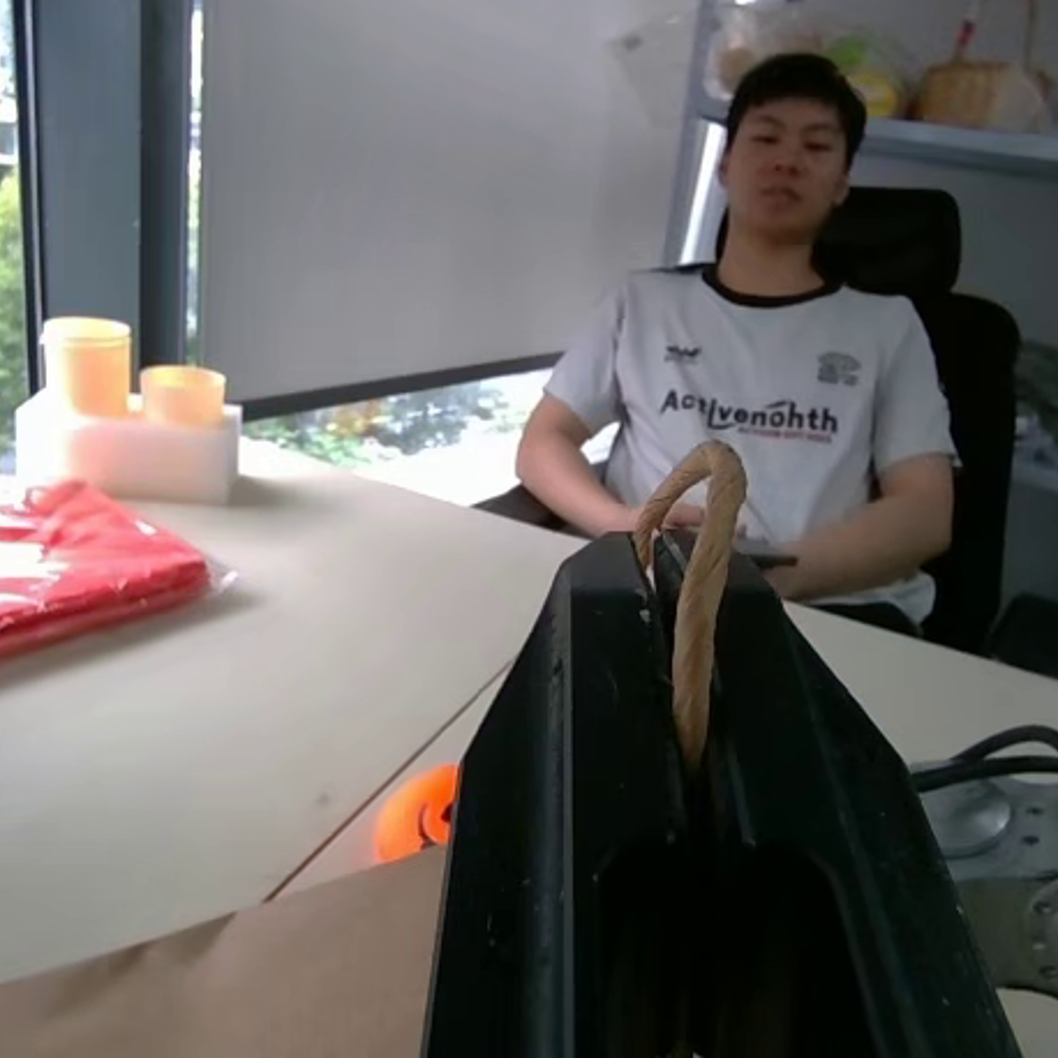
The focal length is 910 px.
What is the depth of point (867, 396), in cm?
104.3
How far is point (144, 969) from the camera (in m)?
0.248
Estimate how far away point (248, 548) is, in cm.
62.2
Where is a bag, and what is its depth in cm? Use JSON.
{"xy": [964, 93], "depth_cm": 133.0}
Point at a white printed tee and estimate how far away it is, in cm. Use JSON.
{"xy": [816, 386], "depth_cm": 105.1}
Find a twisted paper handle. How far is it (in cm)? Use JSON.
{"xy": [714, 458], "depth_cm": 7.5}
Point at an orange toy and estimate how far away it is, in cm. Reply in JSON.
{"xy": [416, 816], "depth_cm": 37.3}
